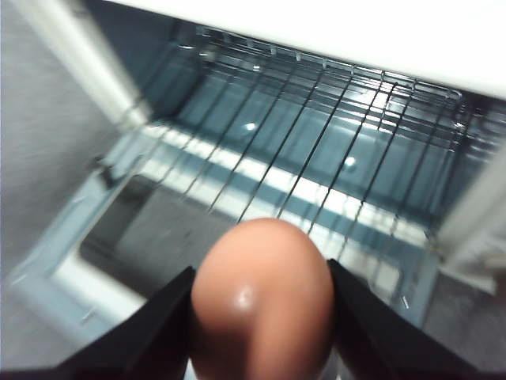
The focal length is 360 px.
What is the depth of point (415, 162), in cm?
30.5
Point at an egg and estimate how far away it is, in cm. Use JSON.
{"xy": [262, 290], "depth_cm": 8.9}
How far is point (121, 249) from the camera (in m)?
0.33
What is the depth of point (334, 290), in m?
0.10
